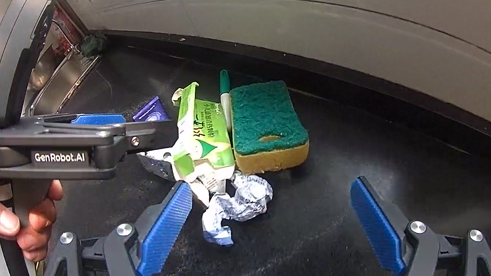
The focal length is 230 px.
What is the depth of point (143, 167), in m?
0.26
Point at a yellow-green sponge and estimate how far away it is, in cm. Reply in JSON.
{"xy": [270, 134], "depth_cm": 19.7}
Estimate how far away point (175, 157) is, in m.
0.18
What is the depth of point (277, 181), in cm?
21.8
